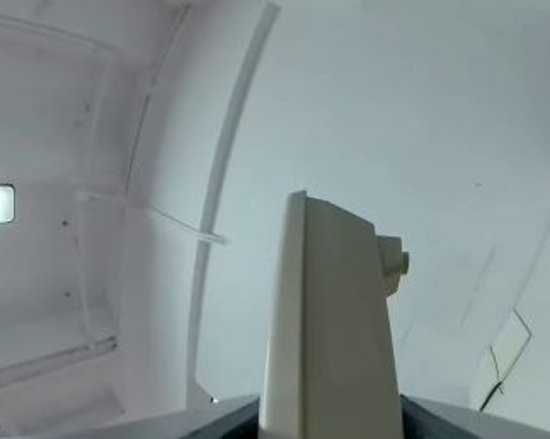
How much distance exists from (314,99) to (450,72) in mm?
542

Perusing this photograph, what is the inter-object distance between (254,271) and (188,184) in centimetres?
66.5

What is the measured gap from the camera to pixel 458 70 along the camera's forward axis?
2.270ft

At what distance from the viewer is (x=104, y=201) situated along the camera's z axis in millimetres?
2004

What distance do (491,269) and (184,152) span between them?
5.322 feet

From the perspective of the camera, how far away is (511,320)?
0.51m

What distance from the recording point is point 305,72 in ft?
3.63

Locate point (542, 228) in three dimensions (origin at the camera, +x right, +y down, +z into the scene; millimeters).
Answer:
(767, -11, 504)

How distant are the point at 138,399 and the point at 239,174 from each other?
2.76m

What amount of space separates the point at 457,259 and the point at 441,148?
369 mm

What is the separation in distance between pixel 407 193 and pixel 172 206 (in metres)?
1.36

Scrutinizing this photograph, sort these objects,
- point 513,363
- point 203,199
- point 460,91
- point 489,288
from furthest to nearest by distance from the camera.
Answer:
1. point 203,199
2. point 460,91
3. point 489,288
4. point 513,363

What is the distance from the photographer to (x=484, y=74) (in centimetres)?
63.5

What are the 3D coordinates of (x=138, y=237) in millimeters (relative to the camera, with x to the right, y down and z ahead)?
(-1056, 109, 1961)

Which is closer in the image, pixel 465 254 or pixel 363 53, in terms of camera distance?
pixel 465 254

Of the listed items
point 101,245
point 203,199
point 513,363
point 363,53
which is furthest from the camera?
point 101,245

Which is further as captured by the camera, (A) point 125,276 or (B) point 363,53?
(A) point 125,276

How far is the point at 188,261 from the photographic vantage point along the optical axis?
1525 millimetres

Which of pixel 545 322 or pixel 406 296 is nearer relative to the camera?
pixel 545 322

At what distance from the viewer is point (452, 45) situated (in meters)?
0.71

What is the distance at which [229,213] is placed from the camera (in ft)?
4.51

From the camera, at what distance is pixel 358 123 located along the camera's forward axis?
93.1cm

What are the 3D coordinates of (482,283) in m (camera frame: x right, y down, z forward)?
(0.636, 0.178, 0.610)
